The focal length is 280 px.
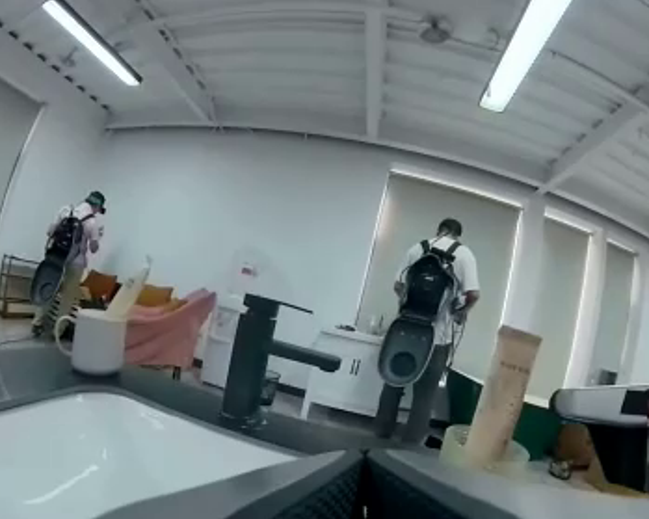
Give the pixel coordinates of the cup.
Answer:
(469, 445)

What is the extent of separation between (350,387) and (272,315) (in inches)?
77.95

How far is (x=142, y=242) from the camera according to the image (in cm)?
327.8

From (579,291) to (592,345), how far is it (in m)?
0.669

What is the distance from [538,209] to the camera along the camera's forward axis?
272.3 cm

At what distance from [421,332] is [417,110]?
2.153m

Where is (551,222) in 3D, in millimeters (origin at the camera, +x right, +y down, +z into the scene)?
(2643, -558, 2730)

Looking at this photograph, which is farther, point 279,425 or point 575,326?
point 575,326

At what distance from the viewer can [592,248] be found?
2.562 meters

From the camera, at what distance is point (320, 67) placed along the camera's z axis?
237.5 centimetres

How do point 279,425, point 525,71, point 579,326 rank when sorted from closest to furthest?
point 279,425
point 525,71
point 579,326

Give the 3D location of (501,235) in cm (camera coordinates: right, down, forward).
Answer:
(196.6, -34.0, 281.8)

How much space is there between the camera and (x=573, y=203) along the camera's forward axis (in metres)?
2.659

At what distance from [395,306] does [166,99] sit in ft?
12.157

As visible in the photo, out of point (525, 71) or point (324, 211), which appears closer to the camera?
point (525, 71)

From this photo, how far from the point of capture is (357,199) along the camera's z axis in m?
3.034

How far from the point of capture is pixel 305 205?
3.083 m

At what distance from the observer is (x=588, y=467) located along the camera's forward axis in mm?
1313
